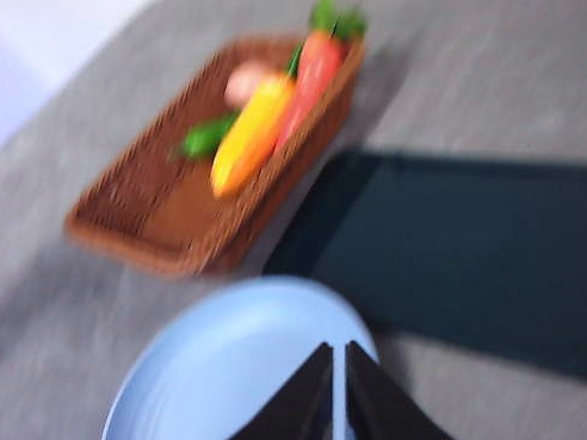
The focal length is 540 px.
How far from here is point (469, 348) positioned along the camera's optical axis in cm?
32.3

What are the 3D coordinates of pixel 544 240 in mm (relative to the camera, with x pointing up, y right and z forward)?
(-14, 167, 348)

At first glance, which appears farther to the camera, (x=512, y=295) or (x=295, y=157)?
(x=295, y=157)

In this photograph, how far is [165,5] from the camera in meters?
0.972

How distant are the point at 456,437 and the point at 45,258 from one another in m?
0.471

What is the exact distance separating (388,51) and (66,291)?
16.17 inches

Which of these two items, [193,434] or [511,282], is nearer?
[511,282]

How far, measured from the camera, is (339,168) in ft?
1.591

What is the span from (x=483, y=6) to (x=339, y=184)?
0.266 m

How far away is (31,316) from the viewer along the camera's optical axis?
1.774 ft

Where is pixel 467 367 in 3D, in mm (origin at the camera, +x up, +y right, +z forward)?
(-90, 106, 320)

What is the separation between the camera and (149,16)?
970mm

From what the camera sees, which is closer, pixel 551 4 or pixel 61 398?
pixel 61 398

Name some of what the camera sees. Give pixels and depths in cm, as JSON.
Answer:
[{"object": "corn", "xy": [252, 134], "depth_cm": 48.7}, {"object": "brown wicker basket", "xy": [149, 212], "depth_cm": 54.4}, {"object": "flat black tray", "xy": [482, 254], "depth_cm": 36.2}, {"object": "light-blue plate", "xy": [214, 391], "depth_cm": 39.0}]

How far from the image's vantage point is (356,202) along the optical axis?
44.8cm

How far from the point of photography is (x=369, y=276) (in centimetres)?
39.4

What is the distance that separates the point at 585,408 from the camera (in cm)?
27.8

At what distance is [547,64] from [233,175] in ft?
0.960
